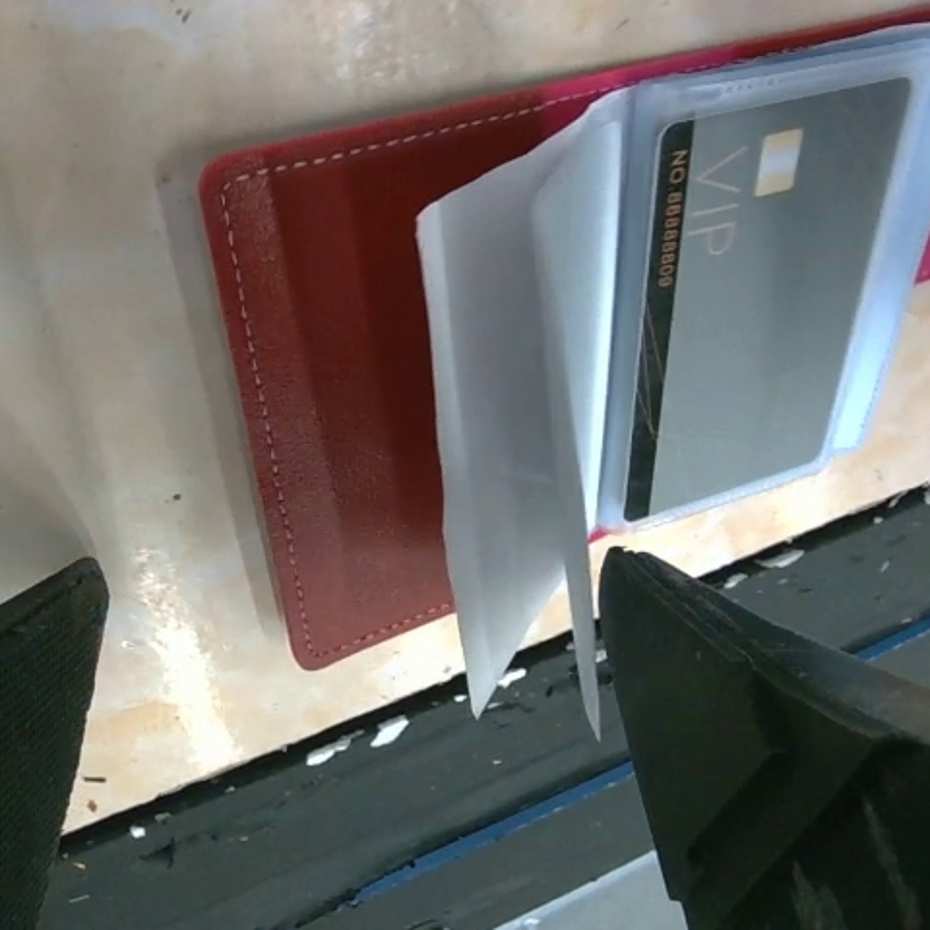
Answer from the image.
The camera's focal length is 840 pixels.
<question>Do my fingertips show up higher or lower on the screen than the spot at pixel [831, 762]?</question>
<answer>higher</answer>
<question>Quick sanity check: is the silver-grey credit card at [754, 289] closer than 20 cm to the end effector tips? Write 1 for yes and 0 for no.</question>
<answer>1</answer>
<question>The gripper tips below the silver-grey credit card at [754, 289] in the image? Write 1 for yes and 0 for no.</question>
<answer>1</answer>
